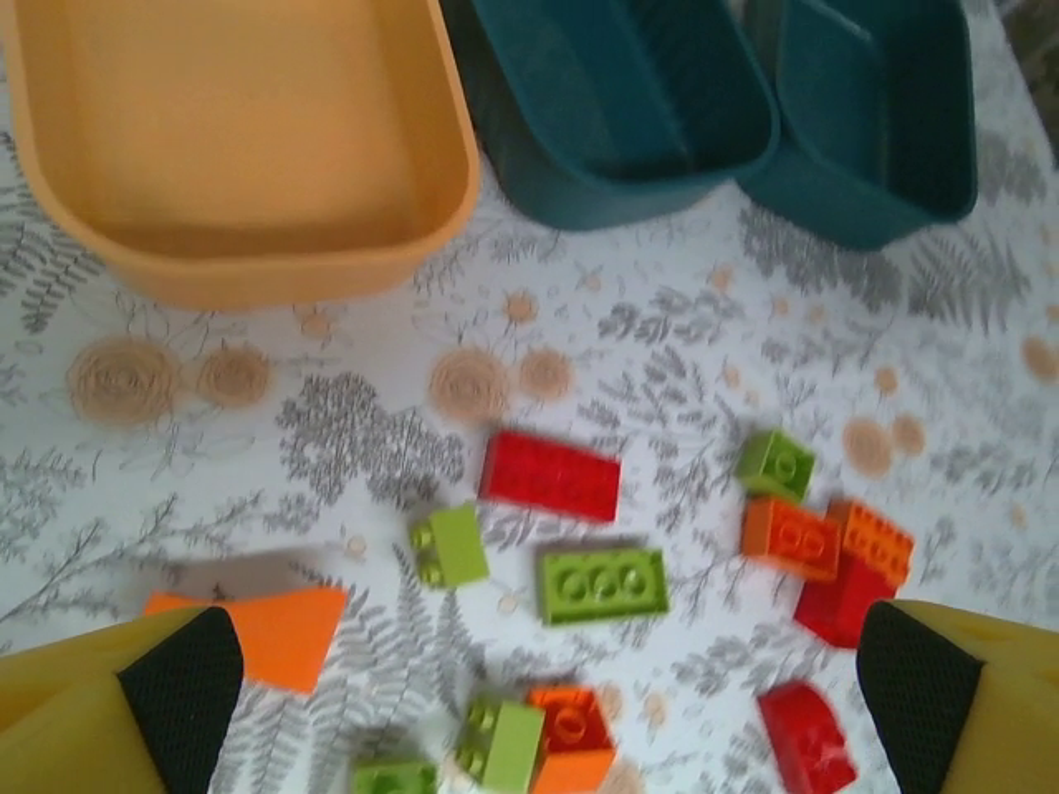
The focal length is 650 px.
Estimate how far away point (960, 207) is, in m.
0.41
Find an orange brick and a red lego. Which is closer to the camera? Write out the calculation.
Orange brick: at (575, 756), depth ≈ 25.7 cm
Red lego: at (535, 472), depth ≈ 29.8 cm
Depths: 25.7 < 29.8
Answer: orange brick
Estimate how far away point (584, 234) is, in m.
0.37
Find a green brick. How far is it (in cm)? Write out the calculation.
Pixel: (598, 586)
Endpoints: (601, 551), (606, 619)
Apparent span = √((606 − 601)² + (619 − 551)²) = 68 px
Actual span ≈ 3.1 cm
Distance = focal length × actual span / apparent span = 650 × 3.1 / 68 = 29.6 cm
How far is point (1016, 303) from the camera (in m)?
0.51
